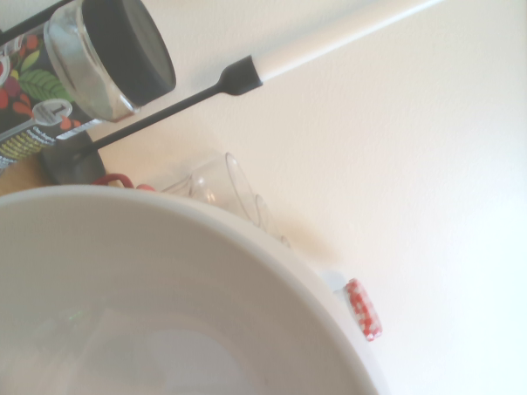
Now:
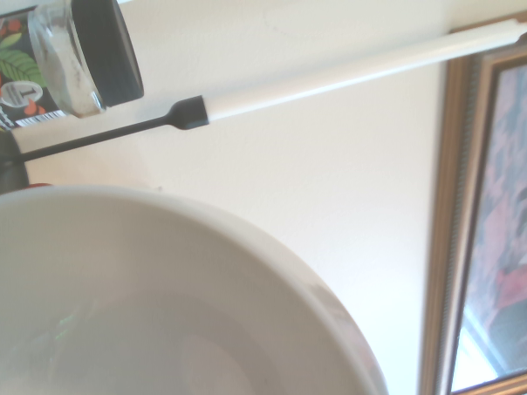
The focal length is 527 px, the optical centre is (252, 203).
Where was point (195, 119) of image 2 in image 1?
[246, 82]
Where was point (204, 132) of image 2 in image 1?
[262, 91]
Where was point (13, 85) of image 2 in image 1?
[42, 105]
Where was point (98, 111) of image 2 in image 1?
[132, 113]
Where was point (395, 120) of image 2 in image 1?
[479, 36]
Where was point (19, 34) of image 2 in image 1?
[37, 51]
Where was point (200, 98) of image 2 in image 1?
[249, 58]
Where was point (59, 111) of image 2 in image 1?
[94, 120]
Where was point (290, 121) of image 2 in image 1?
[356, 60]
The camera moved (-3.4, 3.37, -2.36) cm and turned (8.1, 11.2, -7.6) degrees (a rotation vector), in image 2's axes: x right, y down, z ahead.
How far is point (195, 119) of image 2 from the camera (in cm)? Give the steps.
Same point in image 1: (246, 82)
Lens distortion: small
With the camera's turn undone = (246, 82) rotated by (-8.1, -11.2, 7.6) degrees = (154, 150)
Shift in x = 154 − 195 = -41 px
Pixels from centre = 154 − 252 = -98 px
Depth = (focal length × move right − pixels from centre × move ahead) ÷ shift = (527 × (-3.4) − (-98) × (-2.36)) ÷ (-41) = (-1791.8 − 231.28) ÷ (-41) = -2023.08 ÷ (-41) = 49.3 cm
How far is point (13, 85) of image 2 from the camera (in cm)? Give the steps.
Same point in image 1: (42, 105)
Lens distortion: small
With the camera's turn undone = (42, 105) rotated by (-8.1, -11.2, 7.6) degrees = (-71, 138)
Shift in x = -71 − 13 = -84 px
Pixels from centre = -71 − 252 = -323 px
Depth = (focal length × move right − pixels from centre × move ahead) ÷ shift = (527 × (-3.4) − (-323) × (-2.36)) ÷ (-84) = (-1791.8 − 762.28) ÷ (-84) = -2554.08 ÷ (-84) = 30.4 cm
